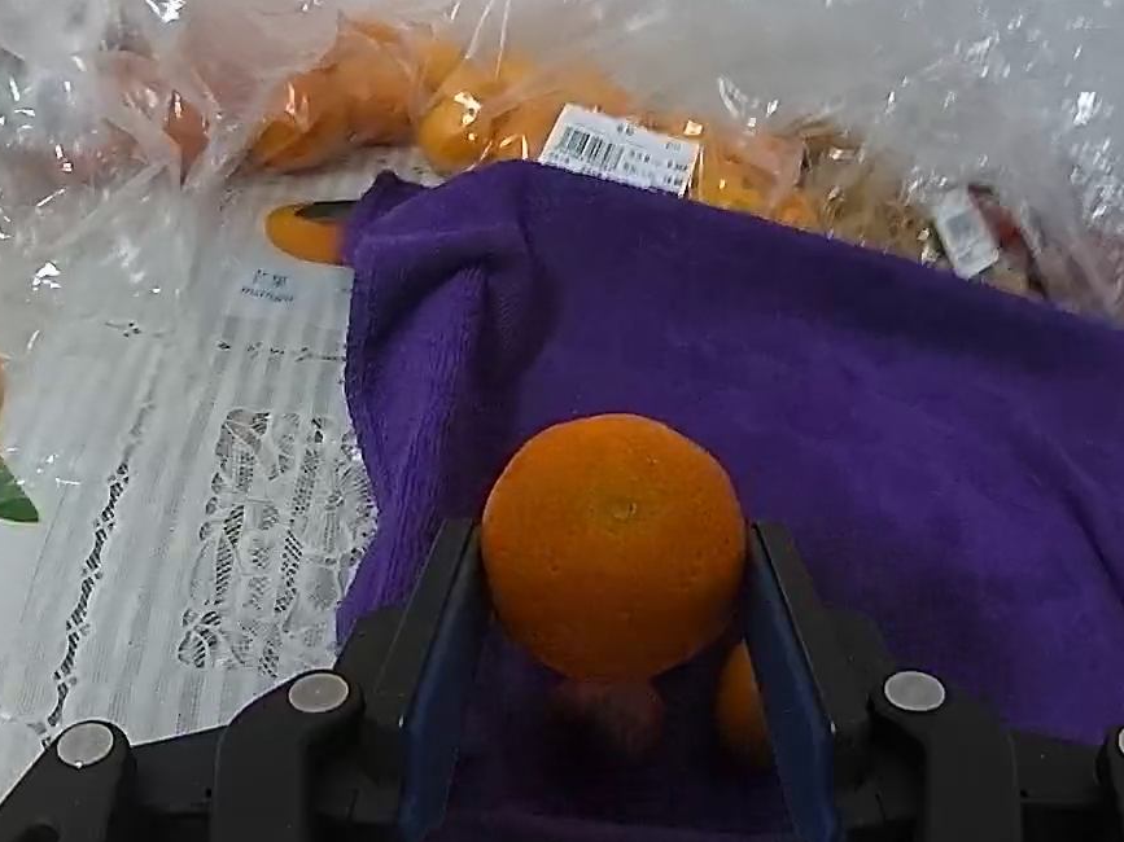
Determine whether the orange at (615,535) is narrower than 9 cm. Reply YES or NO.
YES.
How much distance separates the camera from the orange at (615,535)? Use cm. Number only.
10.9
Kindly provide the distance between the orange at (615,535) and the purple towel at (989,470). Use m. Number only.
0.195
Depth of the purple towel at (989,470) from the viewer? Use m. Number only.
0.252
